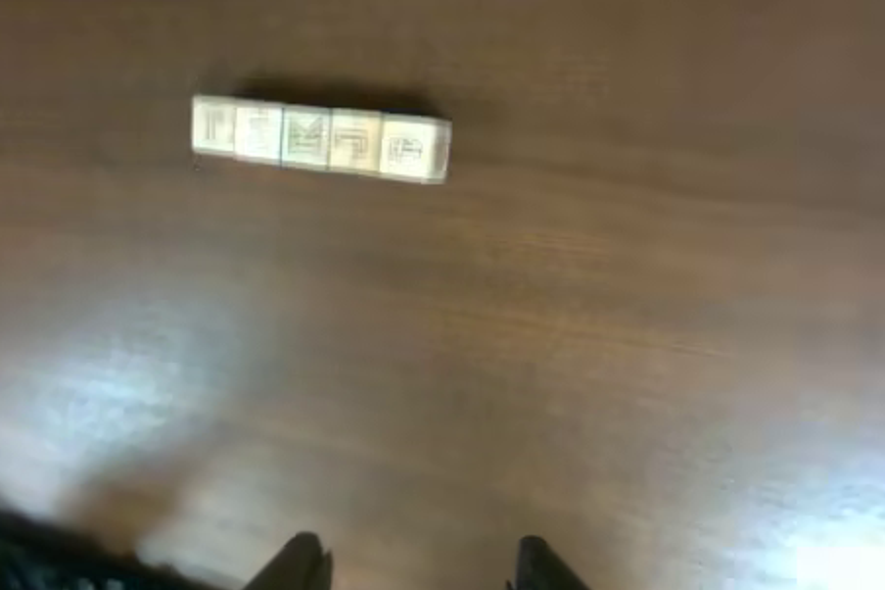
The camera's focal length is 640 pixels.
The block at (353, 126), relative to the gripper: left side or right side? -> That's left.
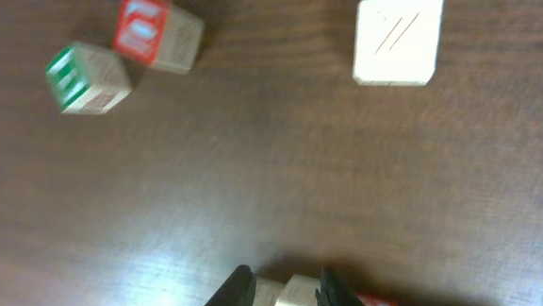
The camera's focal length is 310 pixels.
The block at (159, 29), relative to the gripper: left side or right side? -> That's left.
